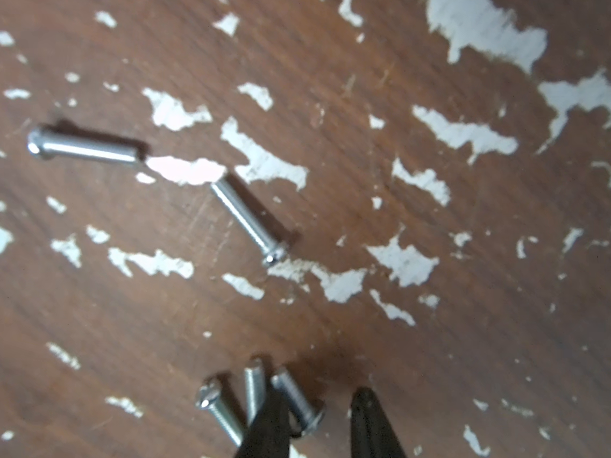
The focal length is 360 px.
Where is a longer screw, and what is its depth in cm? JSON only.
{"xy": [207, 400], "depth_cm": 9.6}
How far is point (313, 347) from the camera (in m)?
0.096
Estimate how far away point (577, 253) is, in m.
0.086
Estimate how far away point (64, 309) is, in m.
0.097
